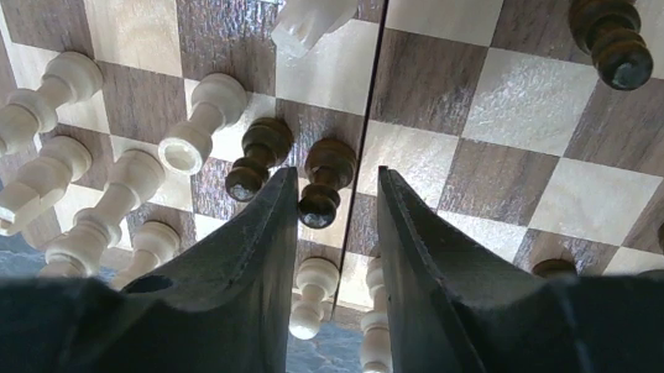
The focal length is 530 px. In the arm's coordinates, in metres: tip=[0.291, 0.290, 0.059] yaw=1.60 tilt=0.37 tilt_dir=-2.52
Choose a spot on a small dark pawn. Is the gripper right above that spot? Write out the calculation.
Small dark pawn: at (267, 140)
Where the gripper would land: (350, 139)
Offset right in the picture ~ -0.024 m
Offset up in the picture ~ 0.002 m
Picture right, in the arm's axes = (cos(yaw), sin(yaw)) = (cos(1.60), sin(1.60)) = (-0.029, 1.000)
Picture up, in the arm's axes = (-sin(yaw), cos(yaw)) = (-1.000, -0.029)
Move = offset right * picture right + offset up * picture up = -0.024 * (-0.029, 1.000) + 0.002 * (-1.000, -0.029) = (-0.001, -0.024) m
Goal = tip + move = (0.291, 0.290) + (-0.001, -0.024) = (0.290, 0.266) m
Distance to move = sqrt((-0.001)**2 + (-0.024)**2) = 0.024 m
Lined up (within 0.02 m)? 0.024 >= 0.02, so no
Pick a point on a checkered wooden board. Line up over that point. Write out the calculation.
Checkered wooden board: at (552, 162)
Where the gripper would land: (350, 139)
Offset right in the picture ~ 0.060 m
Offset up in the picture ~ -0.002 m
Picture right, in the arm's axes = (cos(yaw), sin(yaw)) = (cos(1.60), sin(1.60)) = (-0.029, 1.000)
Picture up, in the arm's axes = (-sin(yaw), cos(yaw)) = (-1.000, -0.029)
Move = offset right * picture right + offset up * picture up = 0.060 * (-0.029, 1.000) + (-0.002) * (-1.000, -0.029) = (0.000, 0.060) m
Goal = tip + move = (0.291, 0.290) + (0.000, 0.060) = (0.291, 0.350) m
Distance to move = sqrt(0.000**2 + 0.060**2) = 0.060 m
Lined up before moving (within 0.02 m)? 0.060 >= 0.02, so no
